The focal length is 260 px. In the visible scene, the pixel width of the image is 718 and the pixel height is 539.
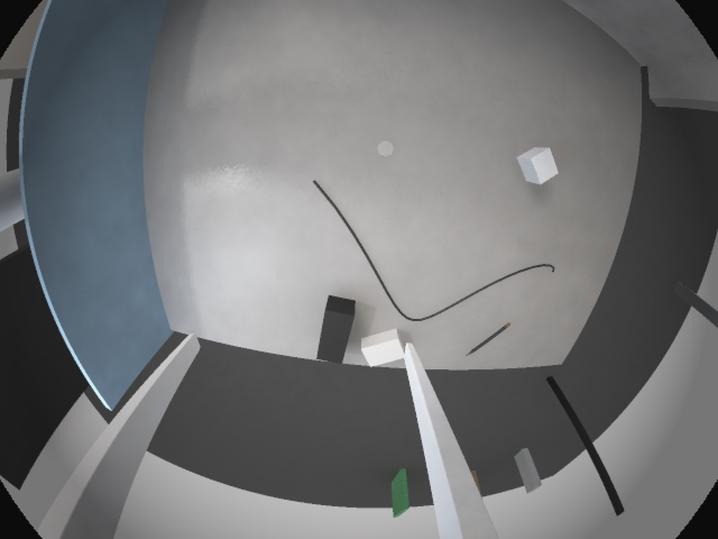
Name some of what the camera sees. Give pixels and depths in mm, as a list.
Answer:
- coin (385, 148): 330 mm
- block (336, 329): 403 mm
- pen (489, 338): 461 mm

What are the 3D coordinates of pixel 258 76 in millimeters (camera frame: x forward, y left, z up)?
(284, 146, 280)

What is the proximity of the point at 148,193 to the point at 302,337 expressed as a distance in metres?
0.41

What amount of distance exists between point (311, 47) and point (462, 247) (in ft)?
1.26

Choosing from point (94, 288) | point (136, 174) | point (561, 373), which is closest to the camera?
point (94, 288)

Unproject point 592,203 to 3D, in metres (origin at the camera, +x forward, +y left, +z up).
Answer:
(0.343, -0.451, 0.127)

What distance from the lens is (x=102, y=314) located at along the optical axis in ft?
0.89

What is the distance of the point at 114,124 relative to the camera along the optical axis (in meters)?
0.23

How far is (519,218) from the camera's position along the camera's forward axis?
1.199 feet

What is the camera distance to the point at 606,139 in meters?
0.29

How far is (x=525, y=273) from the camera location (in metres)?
0.41

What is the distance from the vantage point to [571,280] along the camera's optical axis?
16.17 inches

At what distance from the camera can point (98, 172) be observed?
0.23m

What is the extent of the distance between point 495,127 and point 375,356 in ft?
1.41

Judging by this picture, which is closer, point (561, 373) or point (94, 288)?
point (94, 288)

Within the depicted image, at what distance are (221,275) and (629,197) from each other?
0.86 m

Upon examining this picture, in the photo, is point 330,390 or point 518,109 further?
point 330,390

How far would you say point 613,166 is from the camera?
12.05 inches
